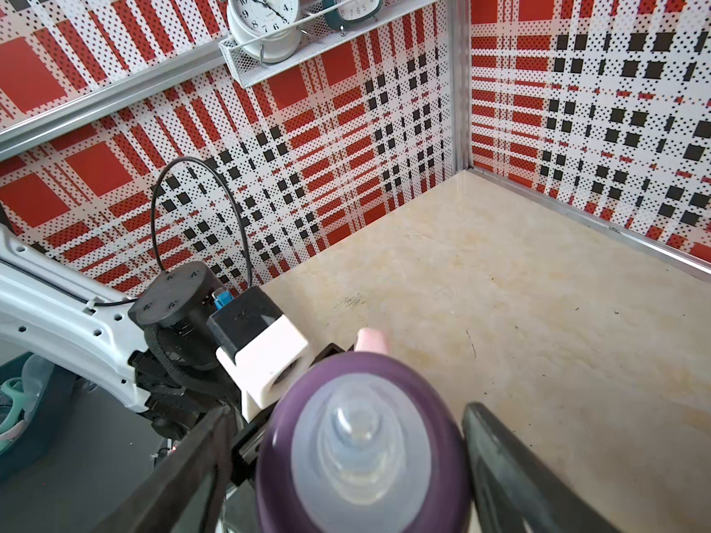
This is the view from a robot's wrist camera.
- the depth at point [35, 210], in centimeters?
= 48.3
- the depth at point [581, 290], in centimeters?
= 50.4
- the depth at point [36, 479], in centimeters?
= 50.5
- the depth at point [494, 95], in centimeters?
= 68.7
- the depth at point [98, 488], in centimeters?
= 46.8
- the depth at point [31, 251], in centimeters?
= 25.6
